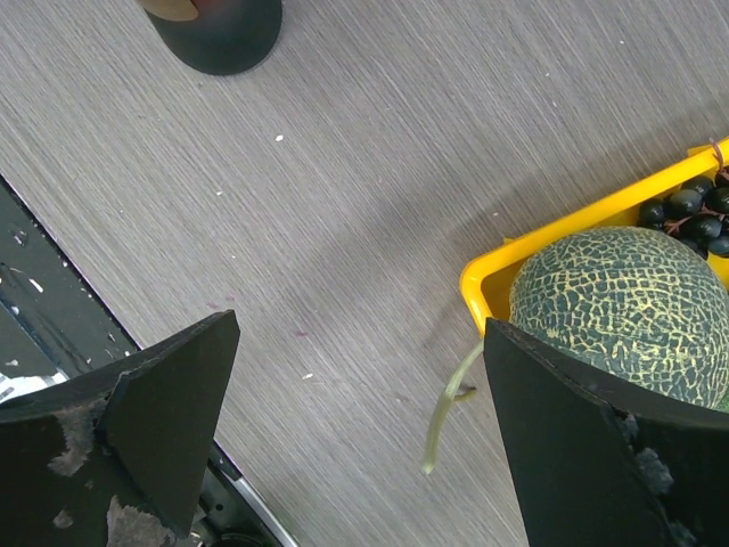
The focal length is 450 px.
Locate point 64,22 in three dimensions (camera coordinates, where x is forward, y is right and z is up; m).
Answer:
(0.324, -0.222, 0.184)

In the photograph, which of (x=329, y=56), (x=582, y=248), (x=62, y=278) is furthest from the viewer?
(x=62, y=278)

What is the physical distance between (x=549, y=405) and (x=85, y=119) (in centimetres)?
37.4

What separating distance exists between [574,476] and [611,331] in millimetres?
140

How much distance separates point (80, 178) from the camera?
0.339 metres

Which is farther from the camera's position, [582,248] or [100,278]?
[100,278]

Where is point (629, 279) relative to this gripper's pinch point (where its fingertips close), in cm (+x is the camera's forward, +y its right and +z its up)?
(5.9, 12.7, 1.5)

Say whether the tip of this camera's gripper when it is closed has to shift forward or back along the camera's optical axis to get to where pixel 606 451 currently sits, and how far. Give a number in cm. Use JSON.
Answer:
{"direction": "back", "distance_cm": 7.5}

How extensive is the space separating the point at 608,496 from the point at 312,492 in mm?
343

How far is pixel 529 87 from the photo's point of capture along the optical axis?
1.075ft

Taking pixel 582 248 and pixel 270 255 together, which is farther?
pixel 270 255

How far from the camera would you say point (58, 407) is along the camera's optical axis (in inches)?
2.78

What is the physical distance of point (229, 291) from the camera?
1.146ft

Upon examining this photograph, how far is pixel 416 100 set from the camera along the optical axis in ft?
1.082

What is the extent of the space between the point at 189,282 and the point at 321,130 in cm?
15.6

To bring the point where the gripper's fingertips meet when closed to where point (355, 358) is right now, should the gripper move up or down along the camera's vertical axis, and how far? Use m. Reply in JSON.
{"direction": "down", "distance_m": 0.050}

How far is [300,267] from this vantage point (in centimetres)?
34.7

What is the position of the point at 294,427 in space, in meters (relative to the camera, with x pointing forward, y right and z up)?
(0.364, -0.059, -0.127)

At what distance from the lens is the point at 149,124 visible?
333mm

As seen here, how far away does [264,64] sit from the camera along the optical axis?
12.88 inches

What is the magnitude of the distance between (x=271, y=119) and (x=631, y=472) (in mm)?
322

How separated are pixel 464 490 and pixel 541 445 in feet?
1.008

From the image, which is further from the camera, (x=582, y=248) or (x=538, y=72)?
(x=538, y=72)

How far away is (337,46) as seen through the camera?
12.80 inches

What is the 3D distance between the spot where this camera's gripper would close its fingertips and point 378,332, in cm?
20.6

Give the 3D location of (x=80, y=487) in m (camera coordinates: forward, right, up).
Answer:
(0.069, -0.045, -0.034)

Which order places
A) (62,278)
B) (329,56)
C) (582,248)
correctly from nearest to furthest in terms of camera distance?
(582,248)
(329,56)
(62,278)
